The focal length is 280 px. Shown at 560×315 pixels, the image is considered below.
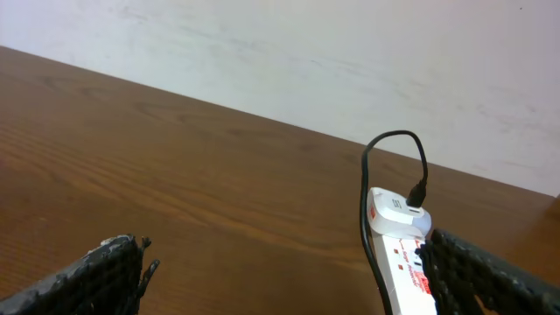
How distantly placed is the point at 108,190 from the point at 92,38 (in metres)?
0.441

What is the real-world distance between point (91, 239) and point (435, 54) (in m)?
0.597

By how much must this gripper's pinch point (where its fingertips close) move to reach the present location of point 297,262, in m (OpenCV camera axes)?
(0.021, 0.078, 0.208)

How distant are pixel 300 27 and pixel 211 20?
17.5 cm

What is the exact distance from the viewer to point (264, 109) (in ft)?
2.048

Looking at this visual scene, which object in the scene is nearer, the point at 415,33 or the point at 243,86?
the point at 415,33

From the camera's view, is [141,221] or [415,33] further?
[415,33]

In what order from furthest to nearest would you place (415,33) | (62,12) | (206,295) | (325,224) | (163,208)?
(62,12)
(415,33)
(325,224)
(163,208)
(206,295)

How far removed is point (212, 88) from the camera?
0.619 meters

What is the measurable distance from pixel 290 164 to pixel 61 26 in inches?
22.95

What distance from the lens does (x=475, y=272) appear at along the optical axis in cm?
6.9

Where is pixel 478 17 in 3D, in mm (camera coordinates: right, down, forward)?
(344, -237, 482)

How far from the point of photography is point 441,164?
0.619m

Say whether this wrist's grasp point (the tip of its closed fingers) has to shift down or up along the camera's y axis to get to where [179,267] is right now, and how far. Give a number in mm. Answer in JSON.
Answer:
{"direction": "down", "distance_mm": 72}

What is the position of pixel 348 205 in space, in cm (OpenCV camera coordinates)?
(10.1, 7.0, 40.4)

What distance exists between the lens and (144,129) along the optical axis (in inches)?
18.79

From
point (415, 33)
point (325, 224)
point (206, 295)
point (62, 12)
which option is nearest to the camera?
point (206, 295)

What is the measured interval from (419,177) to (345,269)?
0.291 meters

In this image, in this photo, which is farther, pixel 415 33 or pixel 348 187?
pixel 415 33

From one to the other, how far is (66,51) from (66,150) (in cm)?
37.6

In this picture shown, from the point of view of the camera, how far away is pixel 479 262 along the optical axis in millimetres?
69

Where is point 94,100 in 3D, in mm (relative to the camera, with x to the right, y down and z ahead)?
(-347, -106, 533)

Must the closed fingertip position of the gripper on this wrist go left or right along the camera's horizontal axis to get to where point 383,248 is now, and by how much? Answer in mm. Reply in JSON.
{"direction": "right", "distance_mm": 122}

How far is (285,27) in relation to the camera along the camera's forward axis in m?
0.536

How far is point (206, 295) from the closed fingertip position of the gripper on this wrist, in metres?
0.193

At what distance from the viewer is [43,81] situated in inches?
22.08

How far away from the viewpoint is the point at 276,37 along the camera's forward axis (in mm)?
547
